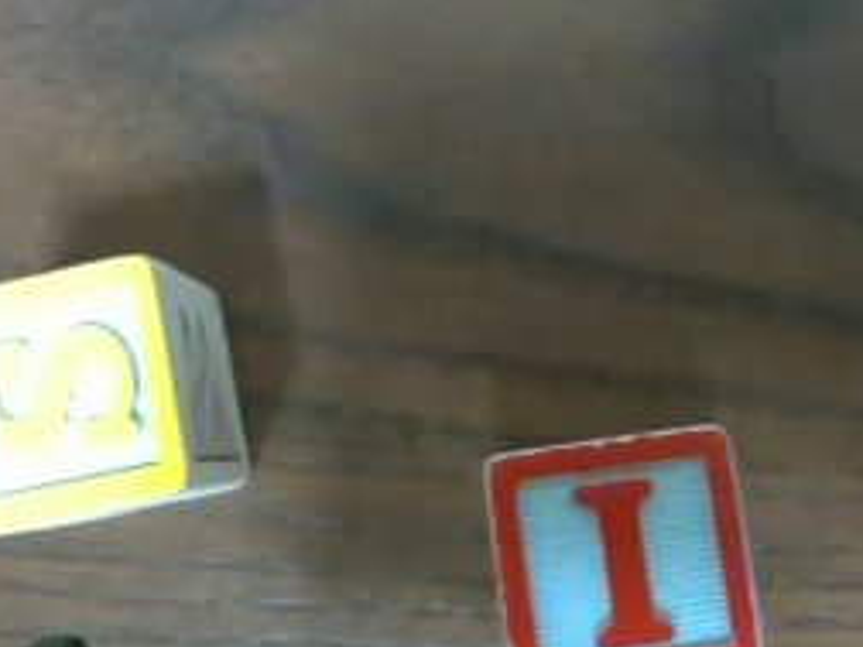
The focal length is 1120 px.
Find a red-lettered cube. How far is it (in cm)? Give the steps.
Location: (618, 511)
Endpoints: (502, 582), (746, 550)
Size in the image = sqrt((746 - 502)^2 + (582 - 550)^2) = 246 px
True size: about 2.9 cm
Depth = focal length * true size / size in the image = 1120 * 2.9 / 246 = 13.2 cm
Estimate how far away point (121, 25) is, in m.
0.173
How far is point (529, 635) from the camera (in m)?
0.130
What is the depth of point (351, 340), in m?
0.165
